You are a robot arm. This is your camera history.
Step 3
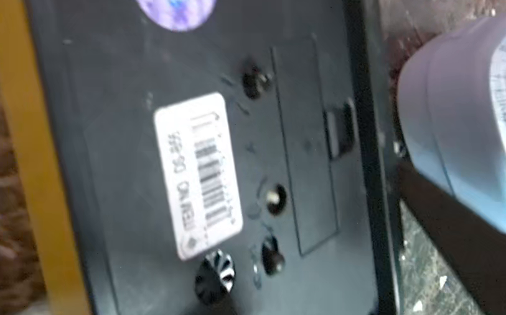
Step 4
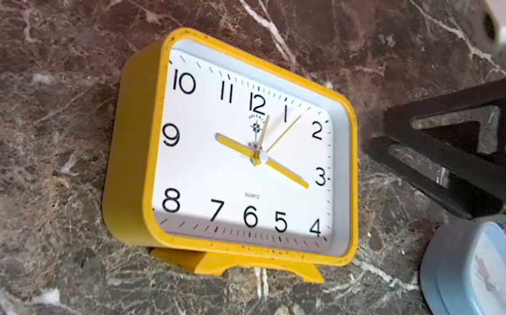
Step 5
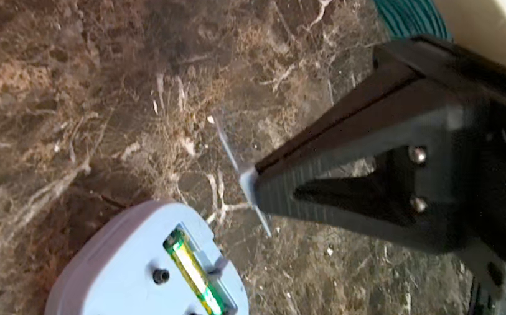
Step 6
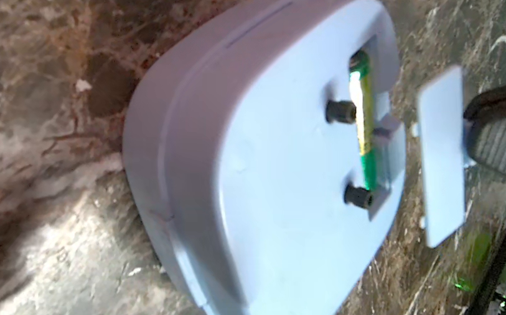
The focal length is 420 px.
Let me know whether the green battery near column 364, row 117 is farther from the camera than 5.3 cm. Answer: Yes
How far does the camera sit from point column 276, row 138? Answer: 10.1 cm
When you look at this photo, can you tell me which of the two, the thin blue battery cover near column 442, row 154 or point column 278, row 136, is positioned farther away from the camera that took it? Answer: The thin blue battery cover near column 442, row 154
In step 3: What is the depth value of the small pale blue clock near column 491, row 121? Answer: 18.9 cm
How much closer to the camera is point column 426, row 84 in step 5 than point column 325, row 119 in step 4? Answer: 13.0 cm
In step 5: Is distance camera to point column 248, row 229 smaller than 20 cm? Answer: No
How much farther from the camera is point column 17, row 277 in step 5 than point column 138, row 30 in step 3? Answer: 10.5 cm
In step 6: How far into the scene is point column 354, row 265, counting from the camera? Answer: 14.6 cm
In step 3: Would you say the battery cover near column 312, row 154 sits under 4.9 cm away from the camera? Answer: No
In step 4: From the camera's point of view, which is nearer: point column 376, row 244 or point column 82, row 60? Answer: Point column 82, row 60
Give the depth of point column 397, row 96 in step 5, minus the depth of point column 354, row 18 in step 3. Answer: 2.4 cm
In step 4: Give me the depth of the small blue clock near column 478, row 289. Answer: 36.9 cm
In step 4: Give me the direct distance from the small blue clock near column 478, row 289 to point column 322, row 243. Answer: 17.6 cm
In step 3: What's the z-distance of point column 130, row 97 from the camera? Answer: 8.4 cm
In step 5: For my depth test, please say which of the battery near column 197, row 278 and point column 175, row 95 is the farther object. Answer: Point column 175, row 95
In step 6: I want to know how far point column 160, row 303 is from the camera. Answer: 14.1 cm
